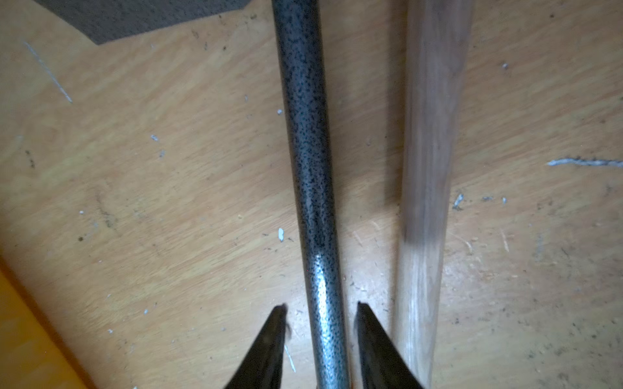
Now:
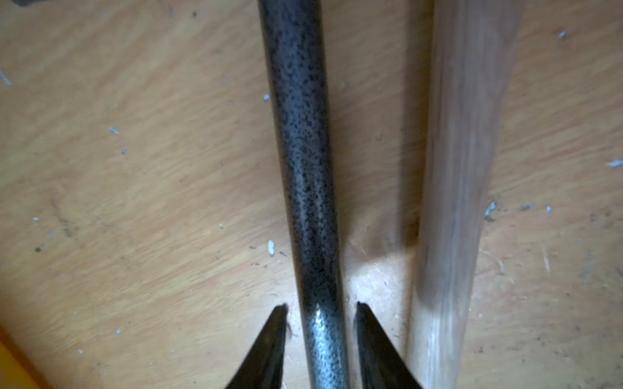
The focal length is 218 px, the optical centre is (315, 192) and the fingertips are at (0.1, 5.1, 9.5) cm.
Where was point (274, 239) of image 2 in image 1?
[283, 227]
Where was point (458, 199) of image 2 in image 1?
[426, 189]
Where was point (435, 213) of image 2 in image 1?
[410, 201]
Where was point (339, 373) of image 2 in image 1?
[336, 334]
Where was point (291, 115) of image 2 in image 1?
[300, 125]
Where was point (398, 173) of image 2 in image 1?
[384, 172]
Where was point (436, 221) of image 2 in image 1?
[412, 208]
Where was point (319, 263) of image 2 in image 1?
[321, 239]
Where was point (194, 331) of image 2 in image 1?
[212, 310]
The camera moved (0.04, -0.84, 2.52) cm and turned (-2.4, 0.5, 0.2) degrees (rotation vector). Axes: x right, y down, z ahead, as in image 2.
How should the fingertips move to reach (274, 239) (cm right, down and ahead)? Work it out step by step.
In image 1: (283, 227)
Lens distortion: small
Corrected for the turn = (283, 227) rotated by (2.4, -0.5, -0.2) degrees = (281, 218)
Parallax in y = 218 - 239 = -21 px
Pixels from centre = 218 - 192 = 26 px
Depth = (focal length * move down - pixels from centre * move ahead) / parallax = (218 * (-0.84) - 26 * 2.52) / (-21) = (-183.12 - 65.52) / (-21) = -248.64 / (-21) = 11.8 cm
Right of the camera = (x - centre x) * depth / focal length = (274 - 315) * 11.8 / 218 = -2.2 cm
Down from the camera = (y - centre y) * depth / focal length = (239 - 192) * 11.8 / 218 = 2.5 cm
From the fingertips = (right, down, depth) - fingertips = (-2.2, 2.5, 11.8) - (0.1, 5.1, 9.5) = (-2.3, -2.6, 2.3) cm
Between the fingers? no
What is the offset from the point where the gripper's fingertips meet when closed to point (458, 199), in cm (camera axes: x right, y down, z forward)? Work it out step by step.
In image 1: (426, 189)
Lens distortion: small
Corrected for the turn = (426, 189) rotated by (2.4, -0.5, -0.2) degrees = (424, 180)
Parallax in x = 424 - 458 = -34 px
Pixels from centre = 424 - 315 = 109 px
Depth = (focal length * move right - pixels from centre * move ahead) / parallax = (218 * 0.04 - 109 * 2.52) / (-34) = (8.72 - 274.68) / (-34) = -265.96 / (-34) = 7.8 cm
Right of the camera = (x - centre x) * depth / focal length = (458 - 315) * 7.8 / 218 = 5.1 cm
Down from the camera = (y - centre y) * depth / focal length = (199 - 192) * 7.8 / 218 = 0.3 cm
From the fingertips = (right, down, depth) - fingertips = (5.1, 0.3, 7.8) - (0.1, 5.1, 9.5) = (5.0, -4.8, -1.7) cm
Between the fingers? no
